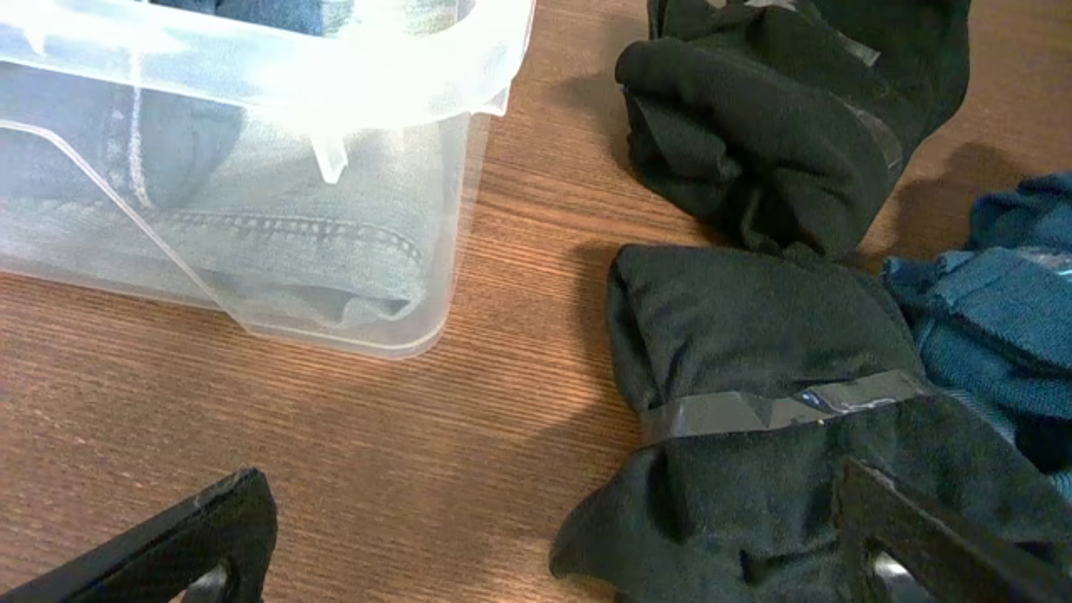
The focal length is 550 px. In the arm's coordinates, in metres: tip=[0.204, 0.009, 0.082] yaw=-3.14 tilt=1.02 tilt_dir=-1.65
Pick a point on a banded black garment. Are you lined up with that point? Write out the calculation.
Banded black garment: pixel (754, 335)
Going straight down, the gripper lands at: (491, 569)
Offset right in the picture ~ 0.085 m
Offset up in the picture ~ 0.071 m
Picture right, in the arm's axes = (cos(yaw), sin(yaw)) = (cos(-3.14), sin(-3.14)) = (-1.000, -0.002)
Picture up, in the arm's axes = (-sin(yaw), cos(yaw)) = (0.002, -1.000)
Move = offset right * picture right + offset up * picture up = 0.085 * (-1.000, -0.002) + 0.071 * (0.002, -1.000) = (-0.085, -0.071) m
New position = tip + move = (0.204, 0.009) + (-0.085, -0.071) = (0.119, -0.062) m
Length of the move = sqrt((-0.085)**2 + (-0.071)**2) = 0.111 m
Lined up (within 0.02 m)? 0.111 >= 0.02, so no
